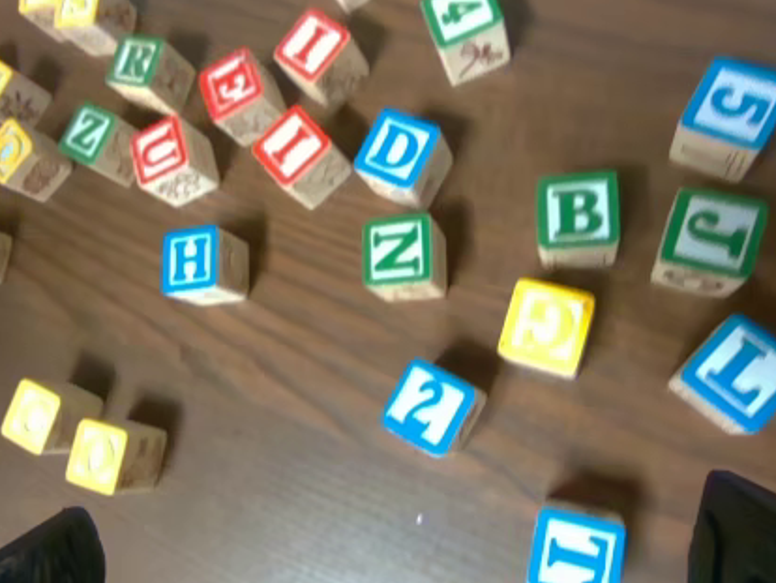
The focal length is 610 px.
To line the hand up with the yellow block at (x=6, y=150), how far left or right, and how far up or down?
Needs 21.0 cm to the left and 1.7 cm up to point at the yellow block at (x=6, y=150).
To line the hand up with the green-lettered cube at (x=715, y=220), how far left or right, and how far up or down?
Needs 12.0 cm to the right and 1.3 cm up to point at the green-lettered cube at (x=715, y=220).
Along the approach vector, what's the offset from the TCP to the yellow cube at (x=548, y=319)?
Something like 13.7 cm.
Left/right offset of the yellow cube at (x=548, y=319) with respect to the end effector?
Probably 6.3 cm to the right.
How much farther forward along the approach axis is the yellow block at (x=6, y=150) than the fingertips?
About 27.3 cm along the axis.
In this picture, how far from the camera is the green-lettered cube at (x=715, y=220)?
Approximately 21.7 cm.
